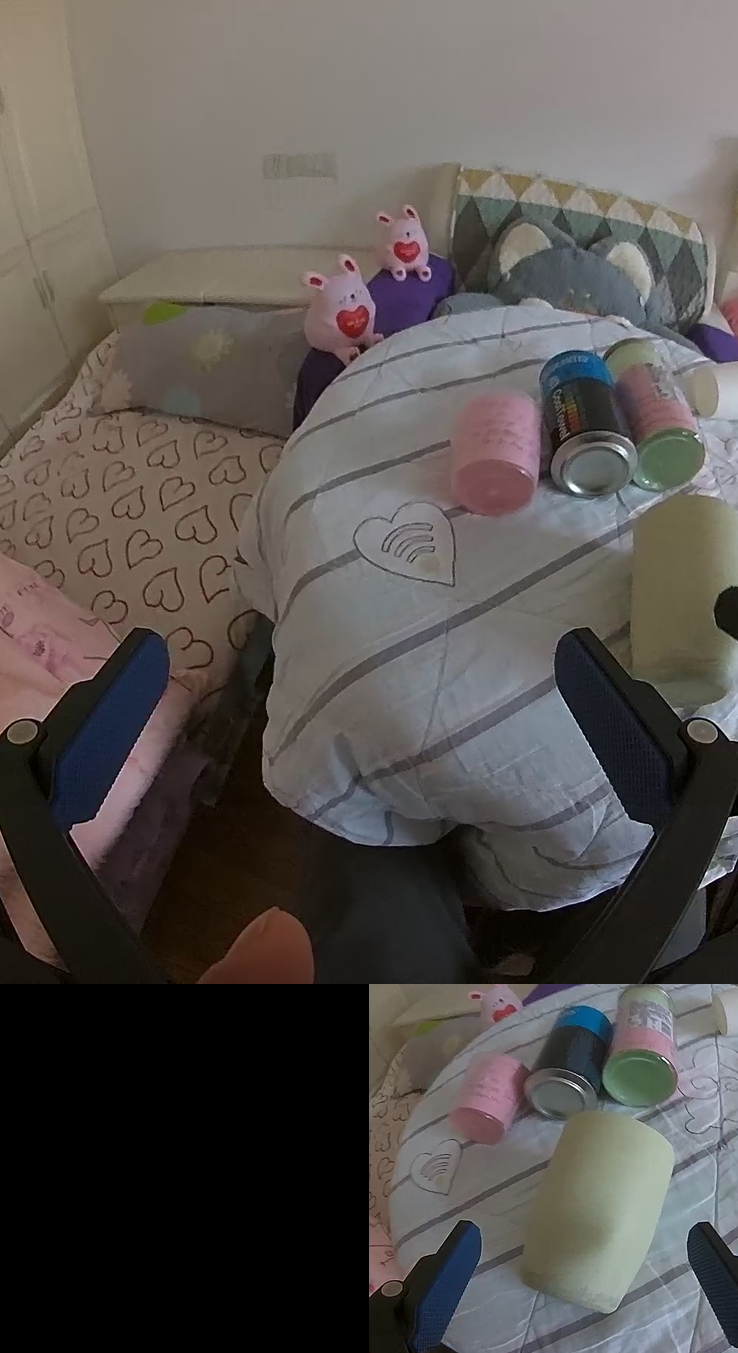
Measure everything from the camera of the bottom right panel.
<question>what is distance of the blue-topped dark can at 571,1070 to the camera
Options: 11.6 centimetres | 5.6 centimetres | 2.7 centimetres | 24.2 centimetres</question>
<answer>24.2 centimetres</answer>
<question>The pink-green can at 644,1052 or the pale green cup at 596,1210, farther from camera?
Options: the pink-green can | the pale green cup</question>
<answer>the pink-green can</answer>
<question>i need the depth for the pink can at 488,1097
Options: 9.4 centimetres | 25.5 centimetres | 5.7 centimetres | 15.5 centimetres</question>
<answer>25.5 centimetres</answer>
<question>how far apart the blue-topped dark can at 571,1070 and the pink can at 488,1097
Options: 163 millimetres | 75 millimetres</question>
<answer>75 millimetres</answer>
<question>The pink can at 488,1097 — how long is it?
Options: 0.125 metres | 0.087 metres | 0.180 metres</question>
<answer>0.087 metres</answer>
